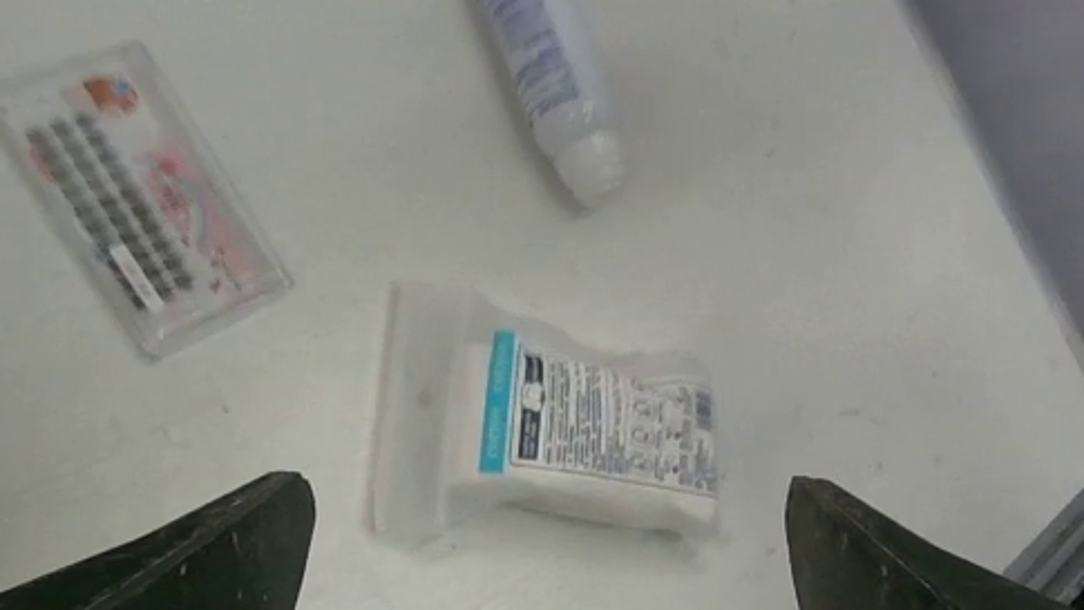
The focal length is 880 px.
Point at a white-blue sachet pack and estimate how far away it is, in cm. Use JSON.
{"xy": [559, 436], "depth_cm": 37.1}
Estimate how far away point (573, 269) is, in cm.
44.4
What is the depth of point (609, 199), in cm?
46.3
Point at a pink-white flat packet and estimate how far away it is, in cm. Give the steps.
Pixel: (135, 195)
Opposite edges: (53, 65), (219, 325)
Apparent span = √((219 - 53)² + (325 - 65)²) = 308 px
Actual span ≈ 12.0 cm
Distance from the camera = focal length · actual span / apparent span = 880 · 12.0 / 308 = 34.3 cm
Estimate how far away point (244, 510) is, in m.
0.123
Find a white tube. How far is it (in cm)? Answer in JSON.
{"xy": [537, 39], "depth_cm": 41.4}
